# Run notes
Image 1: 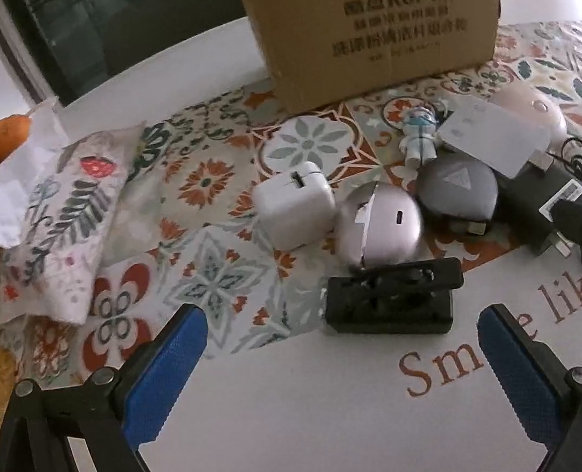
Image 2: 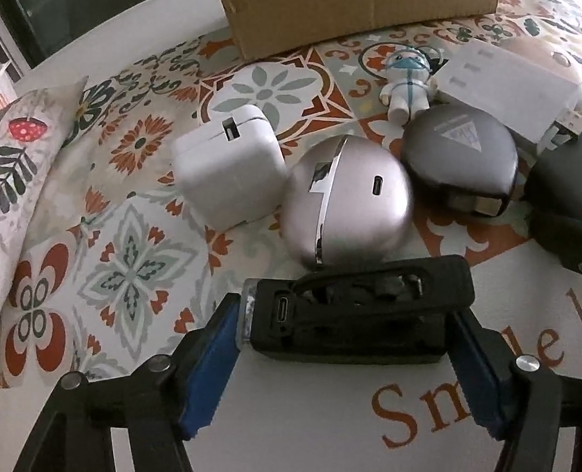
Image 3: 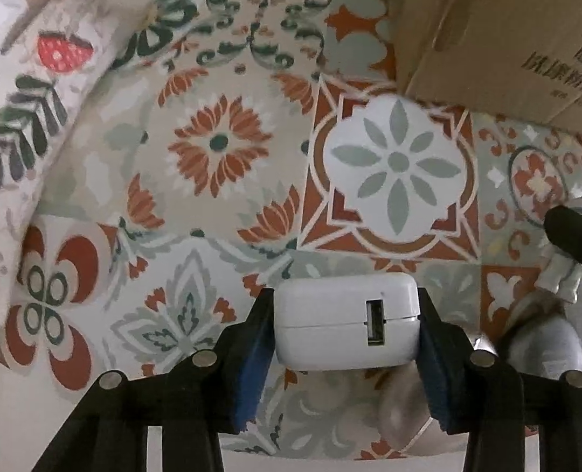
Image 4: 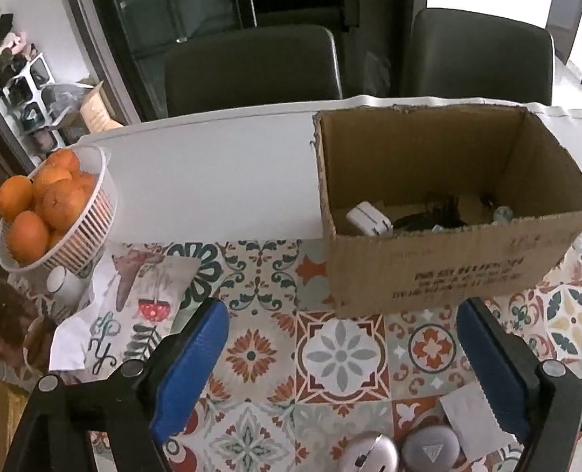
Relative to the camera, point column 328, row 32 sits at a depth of 52.3 cm.
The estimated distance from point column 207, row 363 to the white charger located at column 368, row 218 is 25.7 cm.
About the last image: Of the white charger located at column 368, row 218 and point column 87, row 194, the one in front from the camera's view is the white charger located at column 368, row 218.
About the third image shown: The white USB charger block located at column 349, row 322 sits 8.6 cm from the camera.
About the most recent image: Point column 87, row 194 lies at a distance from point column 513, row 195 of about 55.8 cm.
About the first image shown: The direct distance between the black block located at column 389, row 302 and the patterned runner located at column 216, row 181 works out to 18.0 cm.
